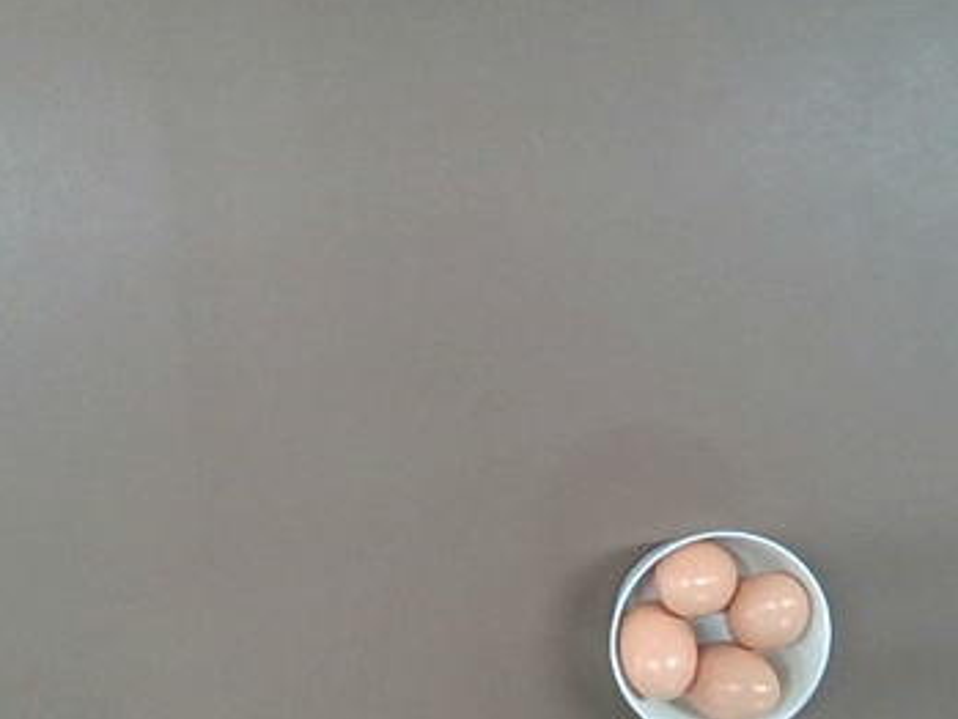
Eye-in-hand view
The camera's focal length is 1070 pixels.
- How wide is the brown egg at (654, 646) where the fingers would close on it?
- Approx. 0.040 m.
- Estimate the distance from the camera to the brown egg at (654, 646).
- Approx. 0.567 m.
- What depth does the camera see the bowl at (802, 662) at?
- Approx. 0.581 m.
